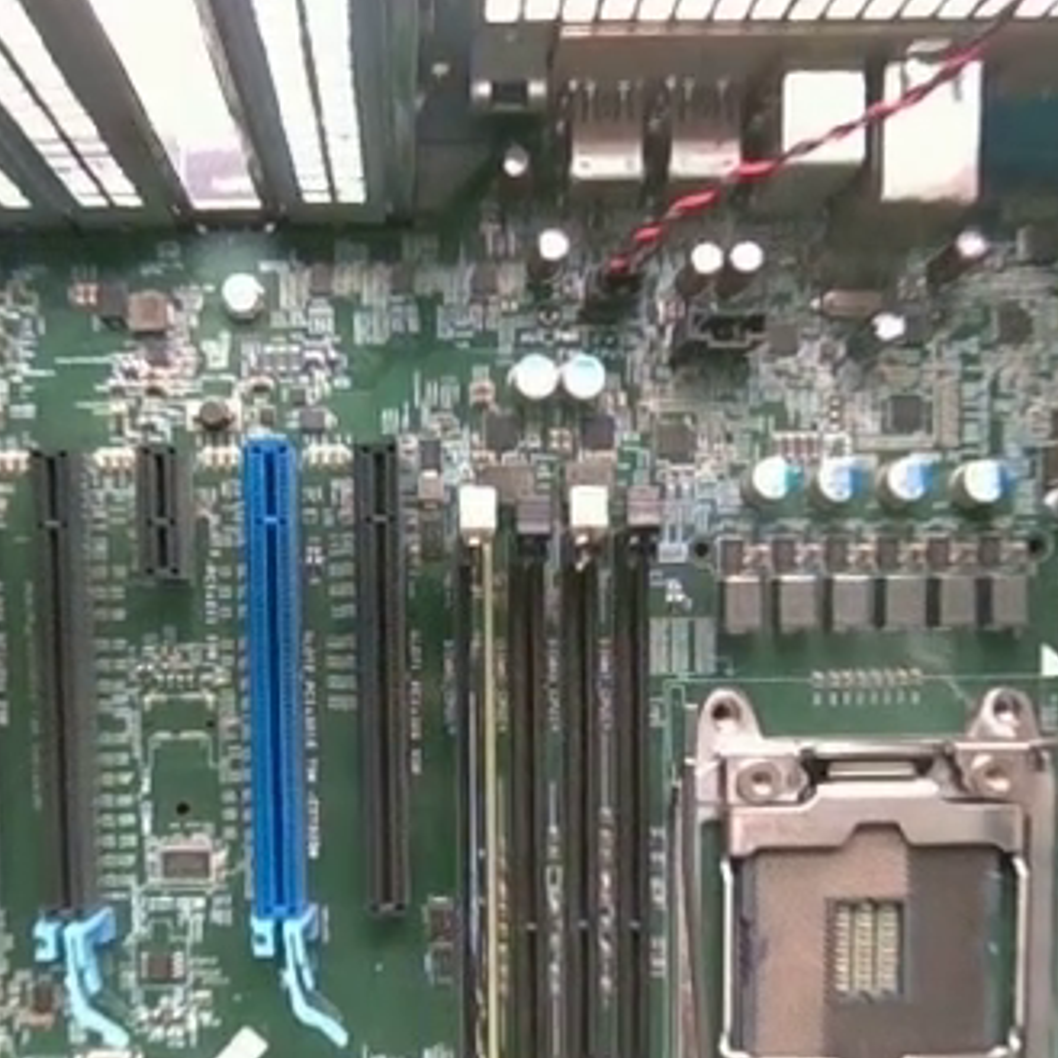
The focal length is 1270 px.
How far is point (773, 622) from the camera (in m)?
0.25
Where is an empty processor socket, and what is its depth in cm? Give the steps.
Pixel: (860, 937)
Edges: (673, 939), (1053, 939)
Apparent span = 1053 - 673 = 380 px
Real span ~ 7.7 cm
Distance from the camera = focal length * real span / apparent span = 1270 * 7.7 / 380 = 25.7 cm
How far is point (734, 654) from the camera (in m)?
0.25
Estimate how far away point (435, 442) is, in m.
0.25
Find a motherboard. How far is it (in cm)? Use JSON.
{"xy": [181, 789], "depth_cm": 25.1}
